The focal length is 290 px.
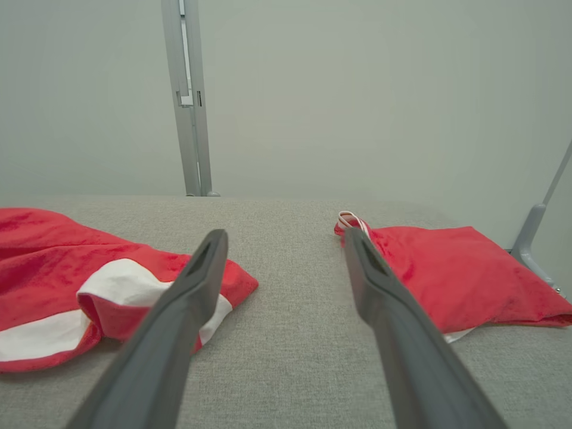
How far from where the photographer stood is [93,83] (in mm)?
660

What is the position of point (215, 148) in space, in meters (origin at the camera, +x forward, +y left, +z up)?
(0.763, 0.183, 0.172)

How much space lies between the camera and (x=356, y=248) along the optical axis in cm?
9.6

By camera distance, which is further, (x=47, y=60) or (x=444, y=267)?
(x=47, y=60)

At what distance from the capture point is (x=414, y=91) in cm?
69.9

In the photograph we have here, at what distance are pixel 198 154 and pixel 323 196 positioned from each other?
35.9 cm

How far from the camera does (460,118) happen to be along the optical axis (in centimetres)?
72.8

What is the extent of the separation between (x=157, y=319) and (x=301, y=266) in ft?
0.871

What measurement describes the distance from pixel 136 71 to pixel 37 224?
0.535 meters

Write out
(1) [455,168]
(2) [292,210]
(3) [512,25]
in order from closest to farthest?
(2) [292,210]
(3) [512,25]
(1) [455,168]

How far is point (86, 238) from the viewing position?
0.871 feet

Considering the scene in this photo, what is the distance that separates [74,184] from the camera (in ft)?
2.548

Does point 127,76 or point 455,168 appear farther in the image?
point 455,168

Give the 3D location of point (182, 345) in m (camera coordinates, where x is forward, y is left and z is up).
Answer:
(0.070, 0.025, -0.032)

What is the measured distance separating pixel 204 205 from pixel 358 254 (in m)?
0.391

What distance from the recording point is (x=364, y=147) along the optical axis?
762 mm

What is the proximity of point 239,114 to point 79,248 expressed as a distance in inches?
21.68

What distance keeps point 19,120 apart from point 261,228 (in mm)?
745

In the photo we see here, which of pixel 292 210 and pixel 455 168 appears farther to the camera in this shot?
pixel 455 168

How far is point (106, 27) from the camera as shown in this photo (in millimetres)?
609

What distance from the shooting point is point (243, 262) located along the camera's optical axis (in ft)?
1.074

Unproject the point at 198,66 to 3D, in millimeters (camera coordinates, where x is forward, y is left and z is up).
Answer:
(667, 203, 342)

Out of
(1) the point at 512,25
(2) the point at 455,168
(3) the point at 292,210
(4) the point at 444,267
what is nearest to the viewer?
(4) the point at 444,267
